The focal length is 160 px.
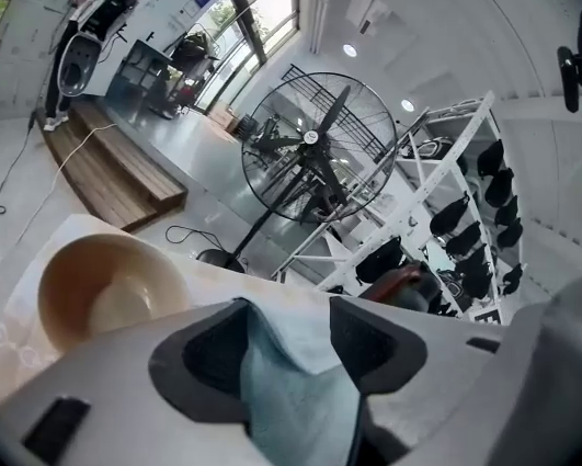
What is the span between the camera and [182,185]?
123.8 cm

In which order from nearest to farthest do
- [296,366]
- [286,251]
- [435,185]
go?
[296,366], [435,185], [286,251]

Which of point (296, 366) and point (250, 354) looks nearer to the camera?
point (250, 354)

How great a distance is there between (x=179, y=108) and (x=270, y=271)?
364.9 centimetres

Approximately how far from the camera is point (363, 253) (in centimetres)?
74.6

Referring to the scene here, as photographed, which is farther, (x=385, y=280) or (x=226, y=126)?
(x=226, y=126)

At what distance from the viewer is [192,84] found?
7.374ft

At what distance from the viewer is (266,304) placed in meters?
0.26

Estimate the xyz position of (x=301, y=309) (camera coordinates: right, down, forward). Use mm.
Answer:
(21, 147, 304)

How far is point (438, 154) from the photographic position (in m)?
0.67

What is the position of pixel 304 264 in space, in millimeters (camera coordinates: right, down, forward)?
(121, 295, 1521)

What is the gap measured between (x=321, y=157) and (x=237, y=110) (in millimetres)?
5722

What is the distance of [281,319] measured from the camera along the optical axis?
0.25m

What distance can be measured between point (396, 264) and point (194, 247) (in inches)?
51.32

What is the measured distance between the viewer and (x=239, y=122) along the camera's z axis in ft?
14.80

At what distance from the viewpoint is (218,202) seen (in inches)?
52.19

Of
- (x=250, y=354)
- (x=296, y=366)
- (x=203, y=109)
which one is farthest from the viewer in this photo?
(x=203, y=109)

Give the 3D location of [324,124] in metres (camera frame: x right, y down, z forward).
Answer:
(0.165, -0.517, 0.687)

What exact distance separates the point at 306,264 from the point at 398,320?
1.49 m

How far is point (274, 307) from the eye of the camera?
0.26m

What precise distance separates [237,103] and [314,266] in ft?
19.11

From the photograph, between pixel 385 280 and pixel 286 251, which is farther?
pixel 286 251

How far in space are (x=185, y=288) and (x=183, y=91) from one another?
393.7 centimetres
